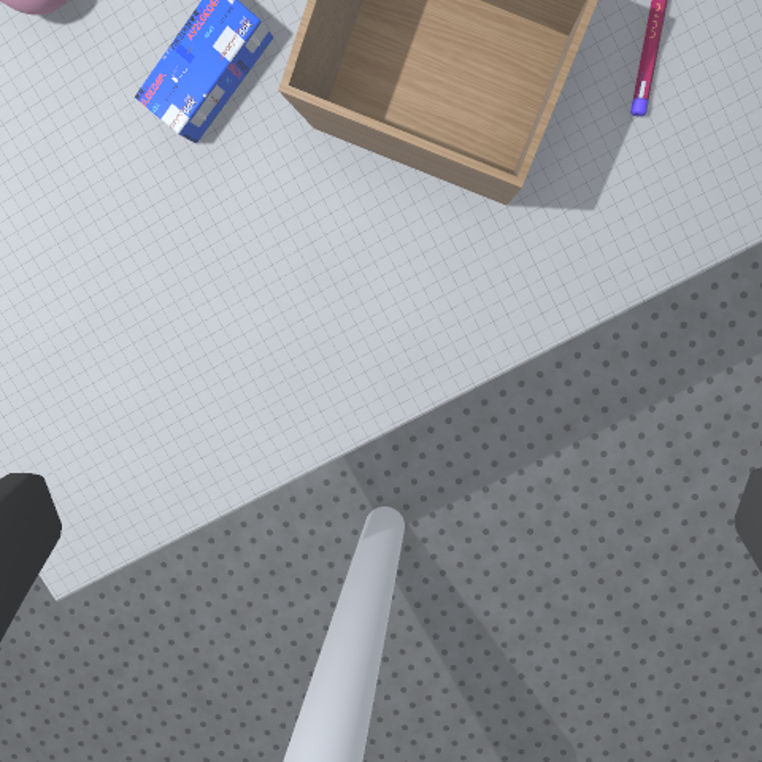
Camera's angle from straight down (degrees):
11
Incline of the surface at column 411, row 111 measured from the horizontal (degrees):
0
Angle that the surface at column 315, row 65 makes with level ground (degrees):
90
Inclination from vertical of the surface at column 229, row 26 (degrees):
90
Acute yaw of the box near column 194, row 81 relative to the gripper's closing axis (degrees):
50
